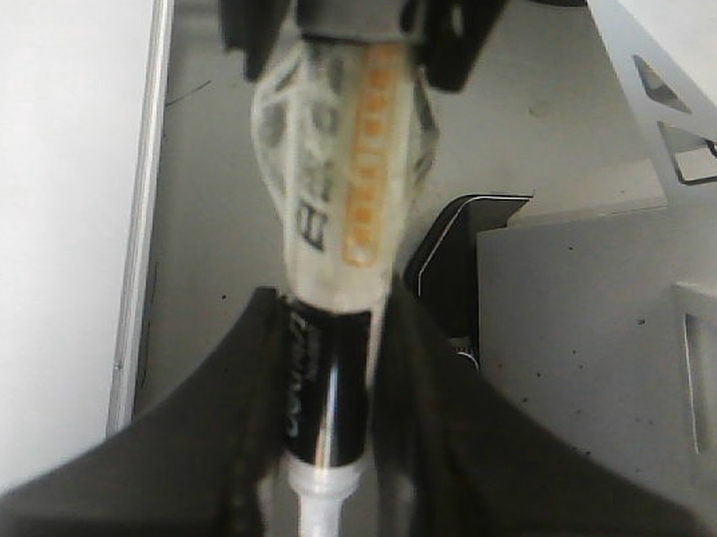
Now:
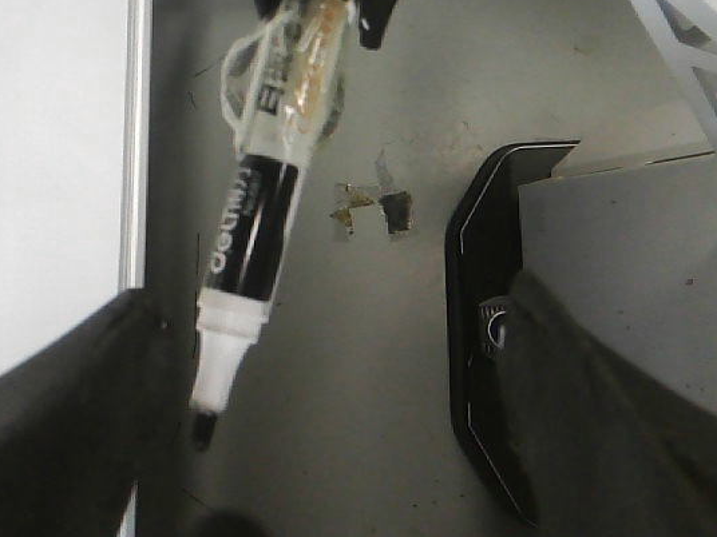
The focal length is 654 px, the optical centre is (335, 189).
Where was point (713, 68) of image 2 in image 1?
[676, 124]
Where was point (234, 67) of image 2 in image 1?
moved
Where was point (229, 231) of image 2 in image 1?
moved
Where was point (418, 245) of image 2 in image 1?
hidden
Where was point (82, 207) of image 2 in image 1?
[95, 200]
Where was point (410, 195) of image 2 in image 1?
hidden
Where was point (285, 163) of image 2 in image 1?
moved
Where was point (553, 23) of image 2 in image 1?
[511, 87]
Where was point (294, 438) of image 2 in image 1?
hidden
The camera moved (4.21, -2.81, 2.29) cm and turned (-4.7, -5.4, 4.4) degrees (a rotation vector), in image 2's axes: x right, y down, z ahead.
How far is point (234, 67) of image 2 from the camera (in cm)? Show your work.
Match in image 1: it moved, so can't triangulate
Depth by eye ≈ 15.2 cm
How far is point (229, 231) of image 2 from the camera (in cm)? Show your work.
Match in image 1: it moved, so can't triangulate
Depth by eye ≈ 13.1 cm
